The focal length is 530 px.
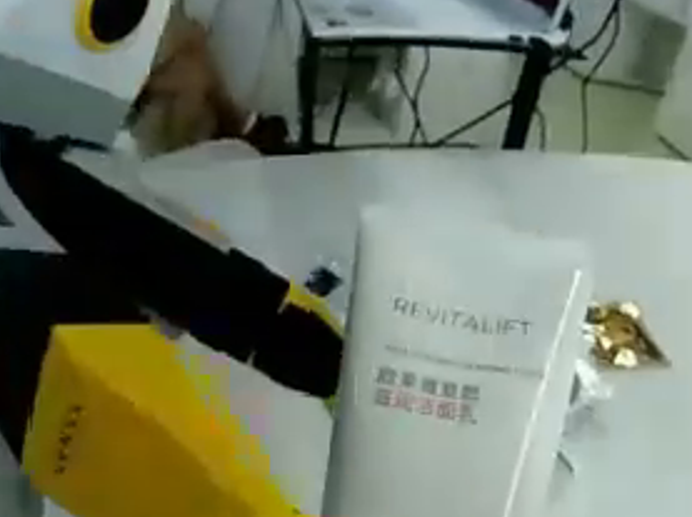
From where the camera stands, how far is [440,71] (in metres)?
1.991

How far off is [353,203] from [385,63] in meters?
1.880

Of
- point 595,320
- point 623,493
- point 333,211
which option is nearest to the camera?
point 623,493

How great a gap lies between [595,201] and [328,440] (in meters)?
0.382

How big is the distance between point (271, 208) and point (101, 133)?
280mm

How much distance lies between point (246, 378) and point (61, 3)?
0.233 meters

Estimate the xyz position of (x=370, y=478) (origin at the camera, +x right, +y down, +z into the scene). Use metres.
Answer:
(0.004, 0.044, 0.100)

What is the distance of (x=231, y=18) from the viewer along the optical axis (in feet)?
5.146

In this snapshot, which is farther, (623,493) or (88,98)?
(623,493)

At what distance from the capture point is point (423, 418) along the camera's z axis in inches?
4.07

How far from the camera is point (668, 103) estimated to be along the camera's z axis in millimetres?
2501

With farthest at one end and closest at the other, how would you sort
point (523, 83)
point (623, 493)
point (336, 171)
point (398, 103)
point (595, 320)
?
point (398, 103), point (523, 83), point (336, 171), point (595, 320), point (623, 493)

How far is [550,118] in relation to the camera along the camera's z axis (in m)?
2.612

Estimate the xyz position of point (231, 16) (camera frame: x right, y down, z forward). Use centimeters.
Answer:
(-38.7, -78.8, 156.3)

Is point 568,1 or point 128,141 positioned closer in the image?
point 568,1

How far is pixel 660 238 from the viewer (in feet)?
1.493

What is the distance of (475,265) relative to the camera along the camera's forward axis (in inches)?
4.78

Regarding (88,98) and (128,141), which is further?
(128,141)

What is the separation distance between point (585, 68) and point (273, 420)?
3688 mm

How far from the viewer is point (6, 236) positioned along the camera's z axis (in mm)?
86

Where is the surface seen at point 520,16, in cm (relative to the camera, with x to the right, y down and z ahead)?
(17.9, -27.3, 51.7)

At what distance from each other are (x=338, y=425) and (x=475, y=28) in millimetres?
487

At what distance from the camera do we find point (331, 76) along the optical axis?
243.4 cm
